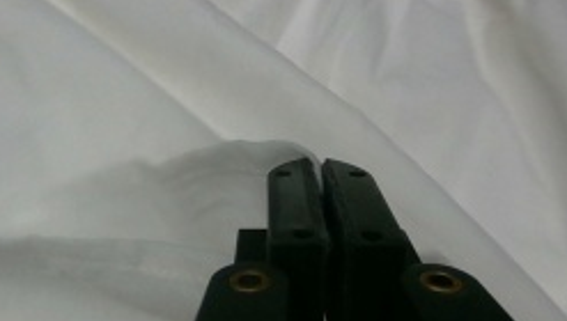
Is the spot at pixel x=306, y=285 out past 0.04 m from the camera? yes
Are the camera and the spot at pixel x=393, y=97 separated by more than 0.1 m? yes
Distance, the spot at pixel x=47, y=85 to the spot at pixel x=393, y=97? 0.147 m
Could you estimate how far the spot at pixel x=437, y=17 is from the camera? 0.253 m
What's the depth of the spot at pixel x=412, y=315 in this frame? 0.068 m
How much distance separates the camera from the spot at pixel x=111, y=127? 0.194 m
